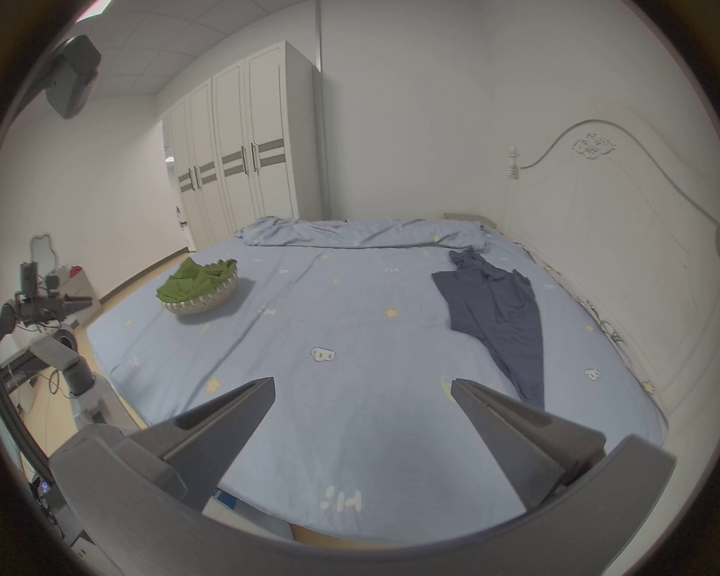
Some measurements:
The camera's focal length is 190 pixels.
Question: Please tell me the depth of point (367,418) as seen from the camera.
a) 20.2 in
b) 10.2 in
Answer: b) 10.2 in

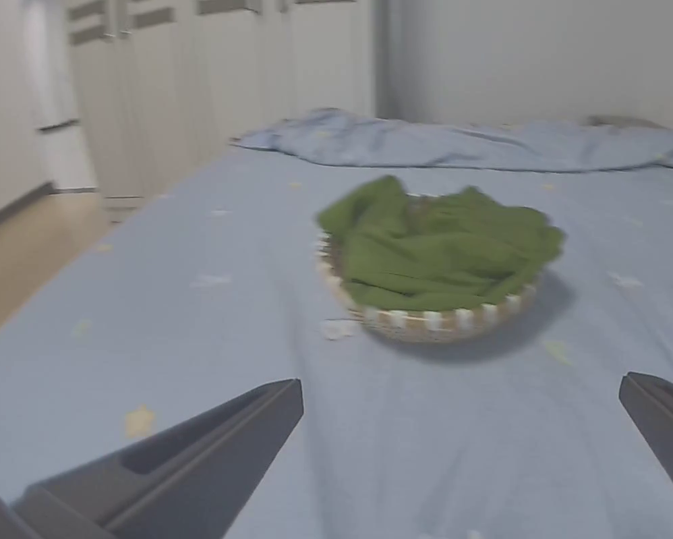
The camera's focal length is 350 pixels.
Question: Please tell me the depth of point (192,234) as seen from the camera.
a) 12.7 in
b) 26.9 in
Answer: b) 26.9 in

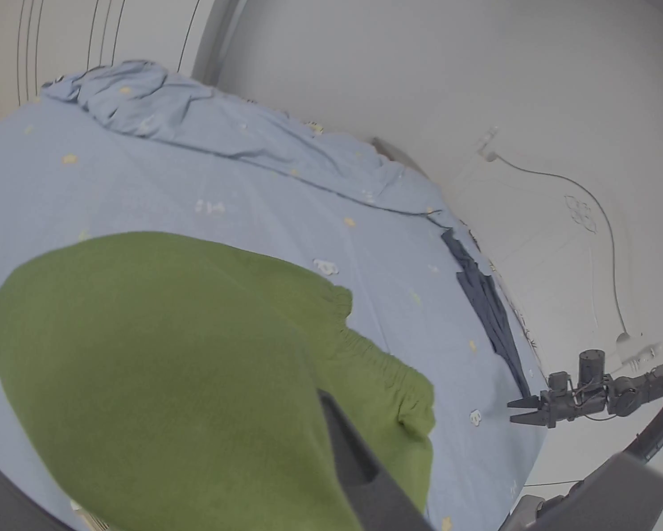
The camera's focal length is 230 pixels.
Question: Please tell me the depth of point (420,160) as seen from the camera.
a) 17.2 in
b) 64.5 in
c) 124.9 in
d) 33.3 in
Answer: b) 64.5 in

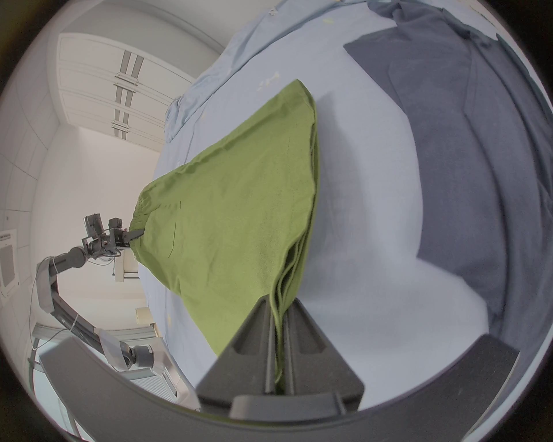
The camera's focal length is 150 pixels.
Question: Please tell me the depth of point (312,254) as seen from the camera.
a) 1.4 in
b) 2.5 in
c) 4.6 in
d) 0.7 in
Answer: c) 4.6 in

